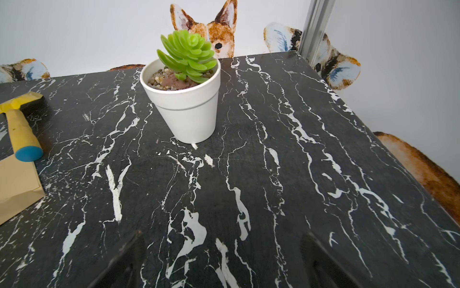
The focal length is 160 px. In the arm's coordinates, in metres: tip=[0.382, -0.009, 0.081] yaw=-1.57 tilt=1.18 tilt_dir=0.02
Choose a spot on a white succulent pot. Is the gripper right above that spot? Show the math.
White succulent pot: pixel (184, 104)
Spot straight below the gripper: (227, 258)
Gap right in the image ≈ -0.043 m
Gap up in the image ≈ 0.117 m
Image right, in the arm's axes = (cos(yaw), sin(yaw)) = (cos(-1.57), sin(-1.57)) = (0.001, -1.000)
Image up, in the arm's axes = (-sin(yaw), cos(yaw)) = (1.000, 0.001)
Move = gap right * image right + gap up * image up = -0.043 * (0.001, -1.000) + 0.117 * (1.000, 0.001) = (0.117, 0.043) m
New position = tip + move = (0.382, -0.009) + (0.117, 0.043) = (0.499, 0.034) m
Length of the move = sqrt(0.117^2 + 0.043^2) = 0.125 m
Lined up (within 0.02 m)? 0.125 >= 0.02, so no
